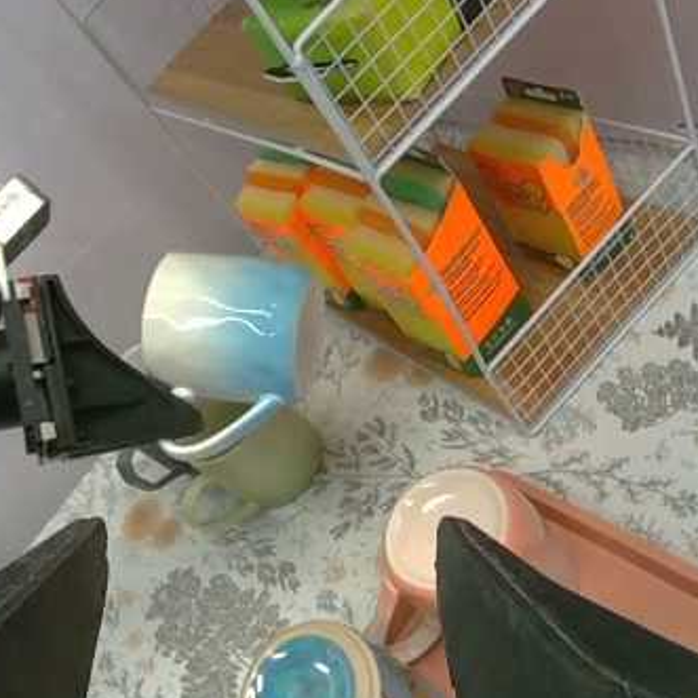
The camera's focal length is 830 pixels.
Operator: If the photo were rotated 360 degrees, which side would the pink mug end up on, left or right?
Robot: right
Operator: In a list sorted by increasing x-coordinate, would an object exactly at the image centre come before or after the pink mug?
Robot: before
